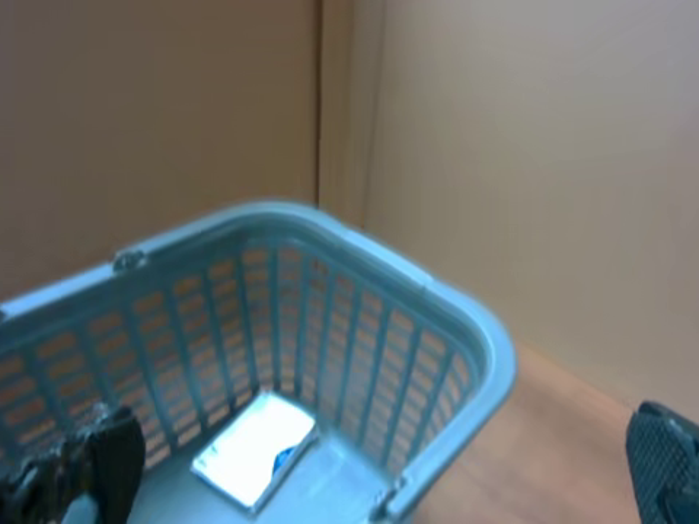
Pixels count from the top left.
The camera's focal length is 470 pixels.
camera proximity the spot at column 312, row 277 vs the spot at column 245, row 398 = spot at column 312, row 277
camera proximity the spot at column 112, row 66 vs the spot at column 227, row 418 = spot at column 112, row 66
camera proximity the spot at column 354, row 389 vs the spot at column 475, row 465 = spot at column 354, row 389
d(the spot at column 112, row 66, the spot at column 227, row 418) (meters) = 0.38
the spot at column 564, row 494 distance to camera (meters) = 0.53
